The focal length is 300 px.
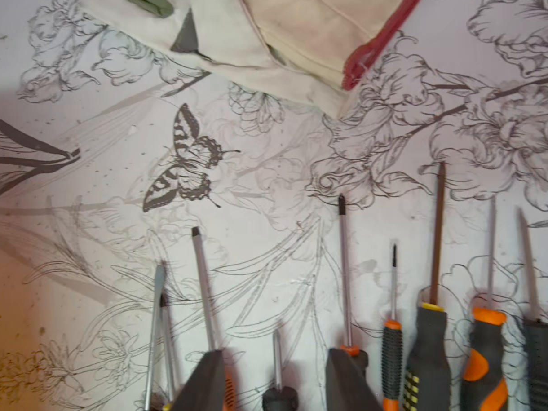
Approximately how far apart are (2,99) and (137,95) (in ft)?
0.455

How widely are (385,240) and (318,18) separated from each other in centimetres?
16.9

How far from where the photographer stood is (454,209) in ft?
0.734

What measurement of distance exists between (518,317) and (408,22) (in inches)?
8.72

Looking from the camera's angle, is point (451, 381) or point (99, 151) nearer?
point (451, 381)

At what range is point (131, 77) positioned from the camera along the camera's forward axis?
27.0 centimetres

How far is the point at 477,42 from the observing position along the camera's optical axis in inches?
9.13

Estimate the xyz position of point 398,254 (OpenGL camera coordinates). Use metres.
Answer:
(0.093, -0.033, -0.226)

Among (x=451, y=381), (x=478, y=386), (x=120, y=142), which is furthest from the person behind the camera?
(x=120, y=142)

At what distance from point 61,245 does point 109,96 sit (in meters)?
0.129

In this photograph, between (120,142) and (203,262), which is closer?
(203,262)

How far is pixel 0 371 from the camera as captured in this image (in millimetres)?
258

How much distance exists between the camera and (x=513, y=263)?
0.707 feet

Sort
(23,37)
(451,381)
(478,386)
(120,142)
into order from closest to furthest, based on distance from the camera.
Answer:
1. (478,386)
2. (451,381)
3. (120,142)
4. (23,37)

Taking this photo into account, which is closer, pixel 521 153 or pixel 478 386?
pixel 478 386

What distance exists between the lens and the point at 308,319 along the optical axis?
230 millimetres

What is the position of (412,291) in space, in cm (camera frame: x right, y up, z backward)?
(10.1, -5.8, -22.3)

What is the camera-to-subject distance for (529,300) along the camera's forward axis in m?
0.212

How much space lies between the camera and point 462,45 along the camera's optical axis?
23.3cm

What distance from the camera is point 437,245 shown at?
0.216m

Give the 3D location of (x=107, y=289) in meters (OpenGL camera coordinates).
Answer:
(-0.138, -0.065, -0.253)

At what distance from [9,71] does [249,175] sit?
0.842ft

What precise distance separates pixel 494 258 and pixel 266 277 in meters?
0.166
